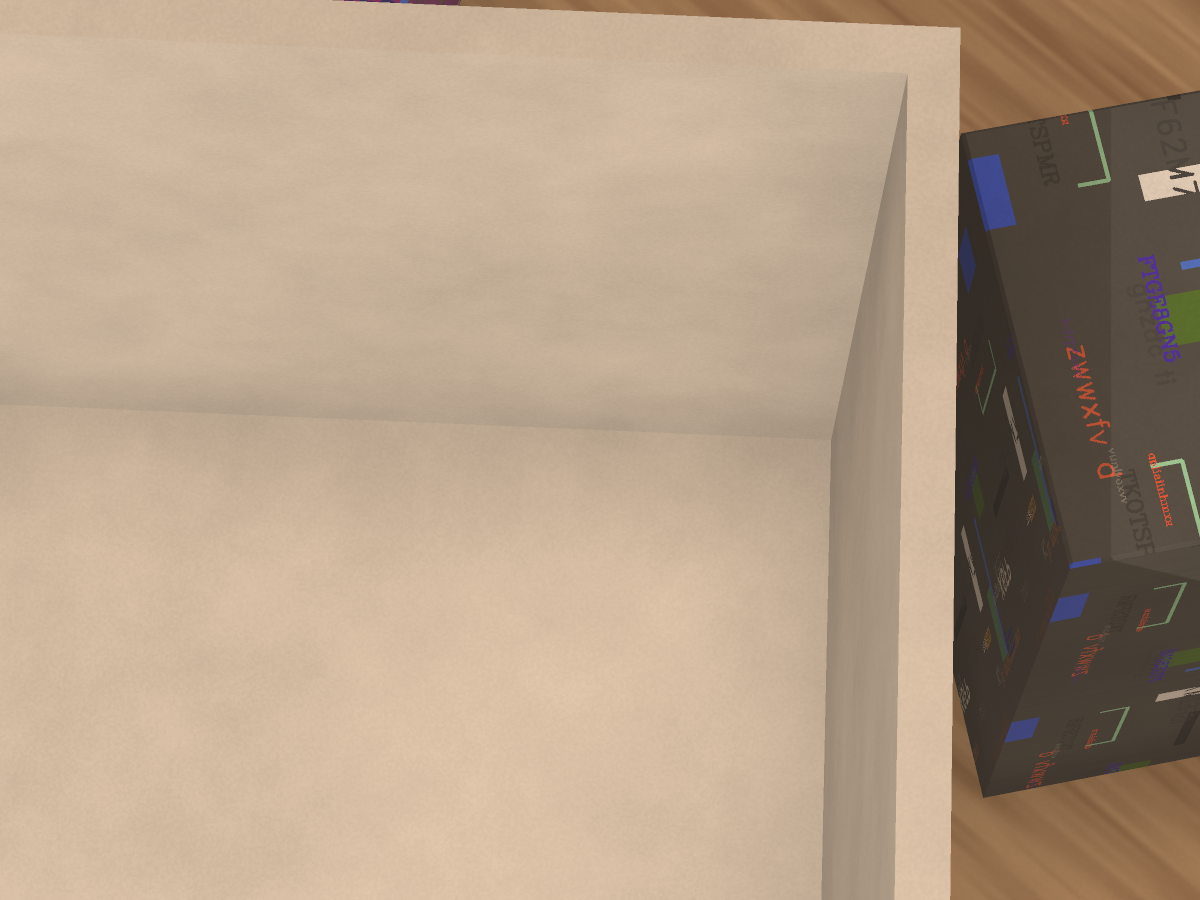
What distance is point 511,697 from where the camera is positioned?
1120mm

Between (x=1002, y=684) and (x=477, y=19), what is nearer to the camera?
(x=477, y=19)

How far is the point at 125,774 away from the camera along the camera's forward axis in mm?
1112

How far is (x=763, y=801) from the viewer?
3.653 ft

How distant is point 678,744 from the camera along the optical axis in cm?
111.8

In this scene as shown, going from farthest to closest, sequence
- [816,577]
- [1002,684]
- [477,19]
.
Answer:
1. [816,577]
2. [1002,684]
3. [477,19]

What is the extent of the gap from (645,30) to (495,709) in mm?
232

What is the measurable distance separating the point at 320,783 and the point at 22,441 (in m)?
0.113

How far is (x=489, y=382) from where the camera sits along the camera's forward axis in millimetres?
1116

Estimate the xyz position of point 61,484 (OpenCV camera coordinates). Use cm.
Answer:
(-13.1, 0.8, 113.6)

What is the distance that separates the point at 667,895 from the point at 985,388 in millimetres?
165

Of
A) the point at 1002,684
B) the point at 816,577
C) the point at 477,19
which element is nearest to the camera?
the point at 477,19

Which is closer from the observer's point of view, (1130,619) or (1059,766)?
(1130,619)

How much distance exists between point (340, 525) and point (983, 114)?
195 millimetres

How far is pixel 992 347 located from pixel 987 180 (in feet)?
0.122

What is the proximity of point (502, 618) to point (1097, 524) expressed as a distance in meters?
0.214

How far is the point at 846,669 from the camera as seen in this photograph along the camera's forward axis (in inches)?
41.34

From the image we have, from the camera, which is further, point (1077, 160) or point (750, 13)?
point (750, 13)

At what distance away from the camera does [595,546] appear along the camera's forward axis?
1.134 m

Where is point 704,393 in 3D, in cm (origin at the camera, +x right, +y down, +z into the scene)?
(2.5, -1.3, 111.7)

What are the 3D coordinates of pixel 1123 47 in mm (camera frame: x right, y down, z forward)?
(132, -102, 1185)

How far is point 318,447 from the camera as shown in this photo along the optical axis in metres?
1.141

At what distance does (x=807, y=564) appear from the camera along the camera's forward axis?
1.134 metres
